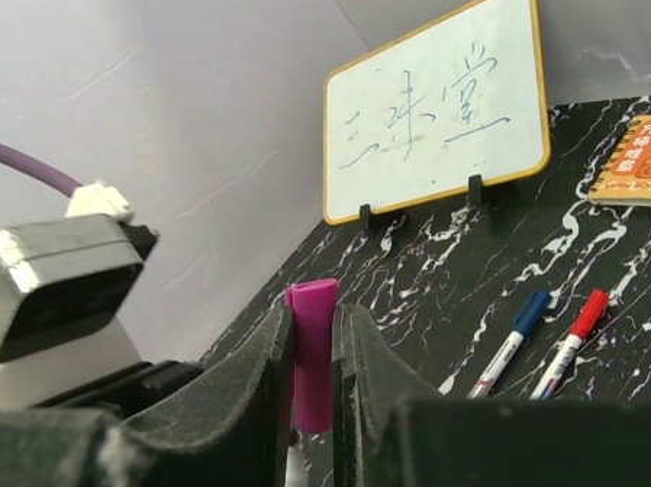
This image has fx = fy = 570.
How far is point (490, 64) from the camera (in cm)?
58.6
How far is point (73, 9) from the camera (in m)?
0.641
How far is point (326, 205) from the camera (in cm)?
72.1
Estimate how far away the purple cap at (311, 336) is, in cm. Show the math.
Real size ≈ 4.1 cm
Edge pixels: (311, 281), (311, 432)
Size in pixels = 432 - 281 = 151 px
Depth = focal length * real size / size in pixels = 570 * 4.1 / 151 = 15.5 cm
